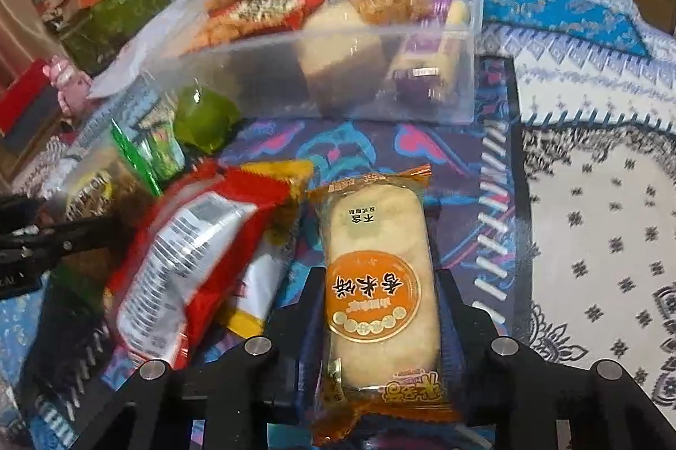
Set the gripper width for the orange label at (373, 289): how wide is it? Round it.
Around 3cm, I'd say.
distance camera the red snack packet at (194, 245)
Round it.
It's roughly 13cm from the lens.
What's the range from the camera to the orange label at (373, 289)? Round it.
The orange label at (373, 289) sits about 10cm away.
